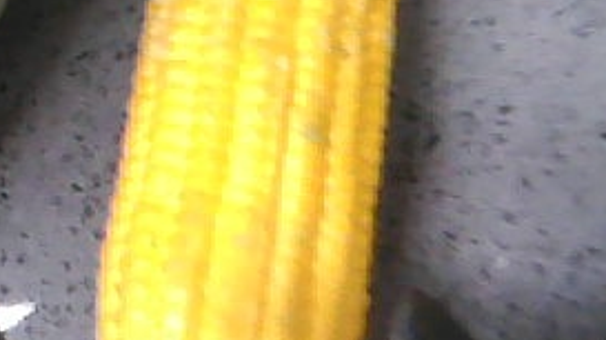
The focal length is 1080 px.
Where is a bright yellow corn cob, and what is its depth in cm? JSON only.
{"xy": [234, 290], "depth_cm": 18.4}
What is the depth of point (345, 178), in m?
0.20
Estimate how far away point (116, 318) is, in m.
0.19
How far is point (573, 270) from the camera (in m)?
0.22
